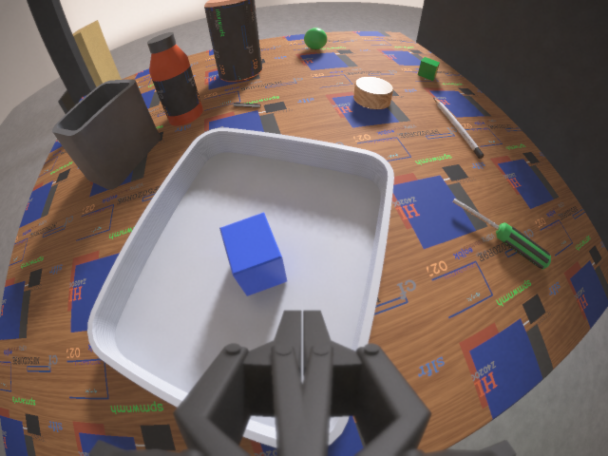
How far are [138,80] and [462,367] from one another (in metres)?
0.603

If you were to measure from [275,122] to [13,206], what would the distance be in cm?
247.9

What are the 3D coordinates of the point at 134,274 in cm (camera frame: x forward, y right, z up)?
(17.7, -13.0, -3.5)

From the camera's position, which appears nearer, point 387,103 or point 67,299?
point 67,299

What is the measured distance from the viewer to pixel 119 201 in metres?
0.227

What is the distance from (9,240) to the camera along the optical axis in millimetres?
1087

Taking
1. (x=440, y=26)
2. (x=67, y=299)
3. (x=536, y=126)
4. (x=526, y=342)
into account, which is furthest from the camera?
(x=440, y=26)

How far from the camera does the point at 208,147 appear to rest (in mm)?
238

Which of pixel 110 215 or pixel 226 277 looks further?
pixel 110 215

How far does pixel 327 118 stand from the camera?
28.1 centimetres

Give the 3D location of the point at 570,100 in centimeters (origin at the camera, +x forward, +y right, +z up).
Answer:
(22.0, 38.1, 18.3)

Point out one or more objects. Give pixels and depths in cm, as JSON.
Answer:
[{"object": "screwdriver", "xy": [515, 239], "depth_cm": 18.0}, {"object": "block", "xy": [254, 254], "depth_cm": 14.9}, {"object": "pen", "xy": [460, 129], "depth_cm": 26.8}, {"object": "tray", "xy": [191, 280], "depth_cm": 18.2}, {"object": "bin", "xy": [108, 132], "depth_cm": 20.2}, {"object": "bottle", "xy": [174, 80], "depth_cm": 23.6}]

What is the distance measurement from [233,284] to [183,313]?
42 millimetres

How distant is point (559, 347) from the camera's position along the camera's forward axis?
140 millimetres

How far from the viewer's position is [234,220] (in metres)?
0.208

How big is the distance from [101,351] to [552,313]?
0.346 meters

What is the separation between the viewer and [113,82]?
0.719 feet

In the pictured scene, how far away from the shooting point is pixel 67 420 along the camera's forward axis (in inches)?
4.58
